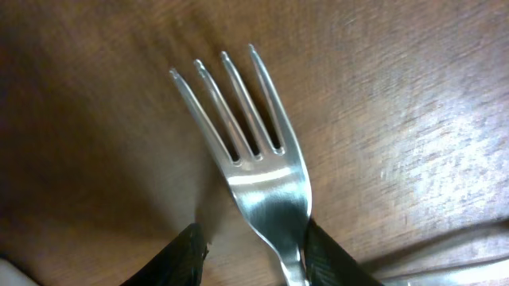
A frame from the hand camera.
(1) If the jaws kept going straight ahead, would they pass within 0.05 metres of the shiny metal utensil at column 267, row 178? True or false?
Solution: true
